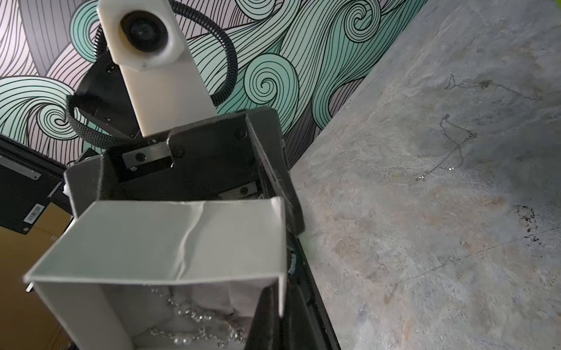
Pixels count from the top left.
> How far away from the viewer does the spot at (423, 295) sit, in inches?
13.3 inches or so.
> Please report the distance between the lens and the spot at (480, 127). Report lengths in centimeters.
Roughly 38.0 centimeters from the viewpoint.
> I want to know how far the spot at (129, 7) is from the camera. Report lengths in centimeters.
About 12.5 centimeters.
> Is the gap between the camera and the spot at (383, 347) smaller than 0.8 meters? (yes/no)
Yes.
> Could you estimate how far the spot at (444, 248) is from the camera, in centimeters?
34.3 centimeters from the camera.
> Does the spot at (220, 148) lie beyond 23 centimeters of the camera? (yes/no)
No.
